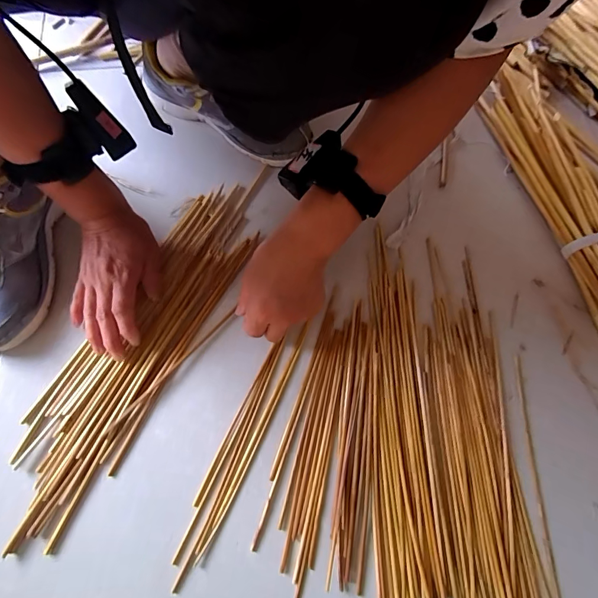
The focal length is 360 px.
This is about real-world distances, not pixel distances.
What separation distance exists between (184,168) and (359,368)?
21.24 inches

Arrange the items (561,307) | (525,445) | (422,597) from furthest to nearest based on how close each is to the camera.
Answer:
(561,307)
(525,445)
(422,597)

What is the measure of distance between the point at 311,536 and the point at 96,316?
30.6 cm

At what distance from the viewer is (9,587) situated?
1.093ft

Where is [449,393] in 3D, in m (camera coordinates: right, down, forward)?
(0.165, 0.103, 0.398)

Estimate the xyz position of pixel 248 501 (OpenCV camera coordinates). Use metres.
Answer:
(-0.051, 0.201, 0.360)

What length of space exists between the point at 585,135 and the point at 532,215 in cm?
17.0

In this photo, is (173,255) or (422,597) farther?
(173,255)

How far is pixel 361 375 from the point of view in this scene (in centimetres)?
39.9

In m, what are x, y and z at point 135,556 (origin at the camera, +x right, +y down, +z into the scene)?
(-0.156, 0.246, 0.347)

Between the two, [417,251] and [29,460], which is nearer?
[29,460]

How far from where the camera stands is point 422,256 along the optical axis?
0.45 metres

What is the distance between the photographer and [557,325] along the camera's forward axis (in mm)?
426

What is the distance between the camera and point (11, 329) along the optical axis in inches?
14.99

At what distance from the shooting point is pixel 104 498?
36.0 centimetres

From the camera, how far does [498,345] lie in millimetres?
420

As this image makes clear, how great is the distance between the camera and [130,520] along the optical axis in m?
0.36

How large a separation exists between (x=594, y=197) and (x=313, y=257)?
36.7 cm

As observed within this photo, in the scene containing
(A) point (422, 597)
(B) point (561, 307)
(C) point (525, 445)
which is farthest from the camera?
(B) point (561, 307)

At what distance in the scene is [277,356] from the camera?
0.41 m

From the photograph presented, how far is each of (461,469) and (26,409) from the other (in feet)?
1.49

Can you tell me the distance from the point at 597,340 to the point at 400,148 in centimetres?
33.6
